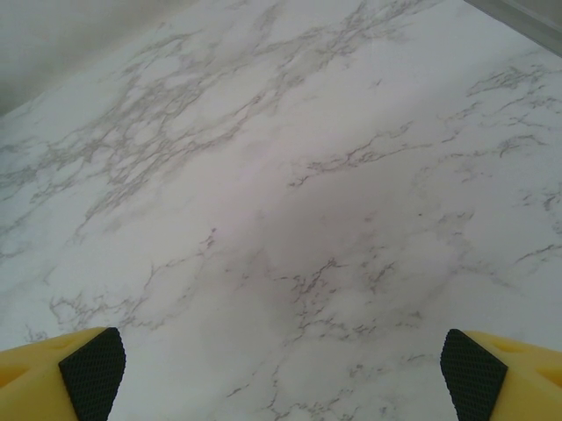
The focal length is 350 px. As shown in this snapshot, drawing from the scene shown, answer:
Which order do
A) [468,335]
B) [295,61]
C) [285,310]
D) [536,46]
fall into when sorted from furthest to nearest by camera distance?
[295,61], [536,46], [285,310], [468,335]

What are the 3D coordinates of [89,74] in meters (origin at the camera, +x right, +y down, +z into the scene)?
(-0.246, -0.178, 0.440)

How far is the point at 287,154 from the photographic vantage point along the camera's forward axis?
0.874ft

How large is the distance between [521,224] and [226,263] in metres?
0.177

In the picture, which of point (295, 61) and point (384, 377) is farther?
point (295, 61)

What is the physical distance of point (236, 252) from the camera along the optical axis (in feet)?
0.782

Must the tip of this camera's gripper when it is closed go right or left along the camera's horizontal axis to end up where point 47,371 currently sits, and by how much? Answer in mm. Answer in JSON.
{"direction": "left", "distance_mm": 46}

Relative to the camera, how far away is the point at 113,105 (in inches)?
15.12

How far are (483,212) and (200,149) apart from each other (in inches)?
8.68

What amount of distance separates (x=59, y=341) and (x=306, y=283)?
0.483 feet

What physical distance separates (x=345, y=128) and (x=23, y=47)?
0.450 metres

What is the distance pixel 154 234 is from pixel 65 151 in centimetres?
18.6

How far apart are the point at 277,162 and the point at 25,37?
0.409 m

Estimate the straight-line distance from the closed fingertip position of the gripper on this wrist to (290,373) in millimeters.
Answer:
109

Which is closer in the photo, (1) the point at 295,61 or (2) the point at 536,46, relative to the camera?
(2) the point at 536,46

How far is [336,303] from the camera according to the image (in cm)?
20.0

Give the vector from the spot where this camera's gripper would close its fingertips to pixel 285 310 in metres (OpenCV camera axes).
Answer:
(0.002, 0.023, 0.114)

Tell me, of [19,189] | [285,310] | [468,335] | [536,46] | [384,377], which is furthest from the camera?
[19,189]

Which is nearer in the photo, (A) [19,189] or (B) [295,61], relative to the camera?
(B) [295,61]

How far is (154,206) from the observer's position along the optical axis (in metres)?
0.285

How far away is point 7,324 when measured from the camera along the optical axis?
0.274 meters

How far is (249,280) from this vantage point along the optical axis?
8.84 inches

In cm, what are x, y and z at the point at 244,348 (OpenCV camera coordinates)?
(-2.2, 8.0, 20.4)

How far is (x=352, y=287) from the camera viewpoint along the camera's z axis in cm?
20.1

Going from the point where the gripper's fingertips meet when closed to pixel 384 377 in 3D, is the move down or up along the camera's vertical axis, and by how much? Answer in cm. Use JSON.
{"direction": "down", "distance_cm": 4.8}

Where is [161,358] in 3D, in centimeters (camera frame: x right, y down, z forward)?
(-7.6, 9.2, 21.8)

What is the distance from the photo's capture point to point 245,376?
0.642 feet
